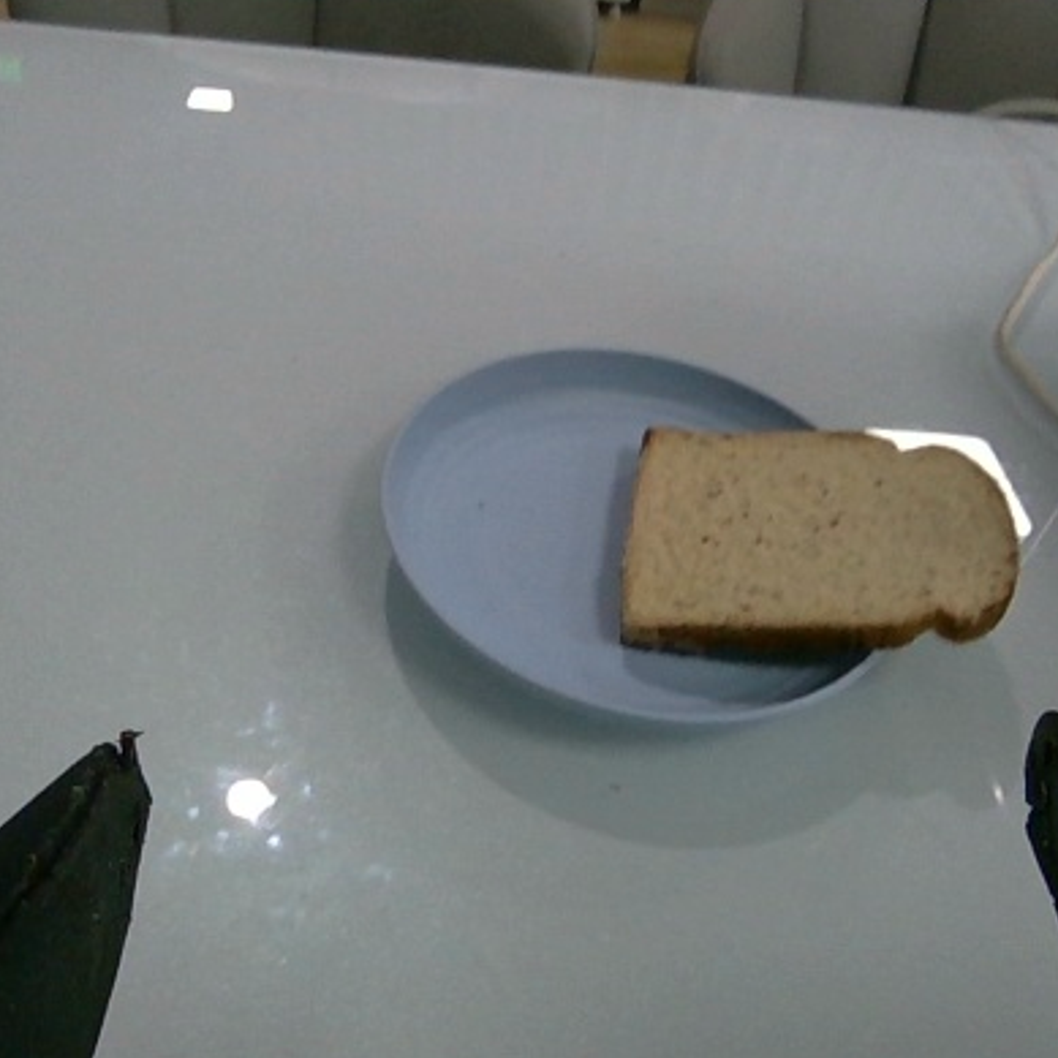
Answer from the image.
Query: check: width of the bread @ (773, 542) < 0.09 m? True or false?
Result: false
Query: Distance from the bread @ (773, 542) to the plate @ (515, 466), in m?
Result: 0.114 m
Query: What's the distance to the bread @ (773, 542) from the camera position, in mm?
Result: 387 mm
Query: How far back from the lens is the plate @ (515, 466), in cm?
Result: 45.2 cm
